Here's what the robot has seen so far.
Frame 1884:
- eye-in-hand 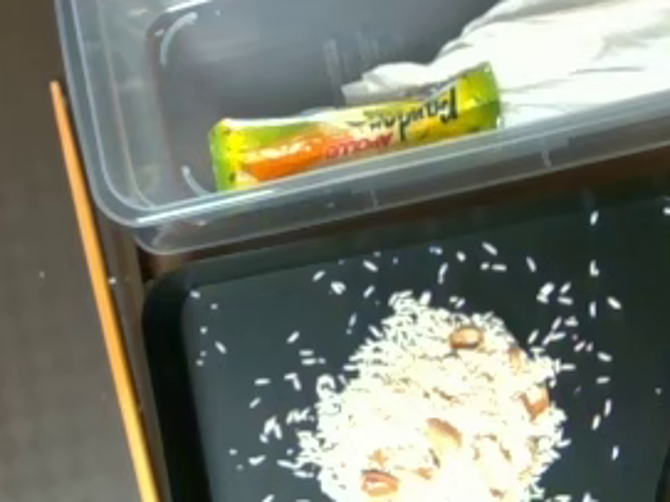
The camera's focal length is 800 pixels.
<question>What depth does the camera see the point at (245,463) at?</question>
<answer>386 mm</answer>
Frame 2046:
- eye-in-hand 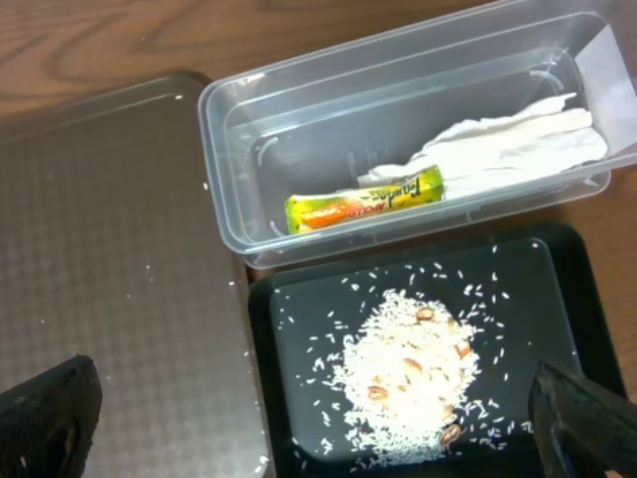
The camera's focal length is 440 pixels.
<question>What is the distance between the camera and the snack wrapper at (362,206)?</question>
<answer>367 mm</answer>
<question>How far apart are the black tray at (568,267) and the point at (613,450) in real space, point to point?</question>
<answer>332 mm</answer>
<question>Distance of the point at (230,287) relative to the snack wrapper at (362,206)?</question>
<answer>141 mm</answer>
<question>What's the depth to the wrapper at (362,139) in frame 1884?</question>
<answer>366 mm</answer>
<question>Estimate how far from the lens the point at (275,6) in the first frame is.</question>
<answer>401 mm</answer>
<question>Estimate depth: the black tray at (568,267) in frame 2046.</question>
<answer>363 mm</answer>
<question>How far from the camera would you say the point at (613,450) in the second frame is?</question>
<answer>71 mm</answer>
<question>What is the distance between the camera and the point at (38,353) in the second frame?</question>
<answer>412 mm</answer>
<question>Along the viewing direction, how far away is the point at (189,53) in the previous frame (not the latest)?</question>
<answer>401 mm</answer>
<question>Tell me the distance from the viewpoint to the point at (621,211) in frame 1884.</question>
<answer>388 mm</answer>
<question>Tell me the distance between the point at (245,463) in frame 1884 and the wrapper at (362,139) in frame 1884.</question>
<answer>162 mm</answer>
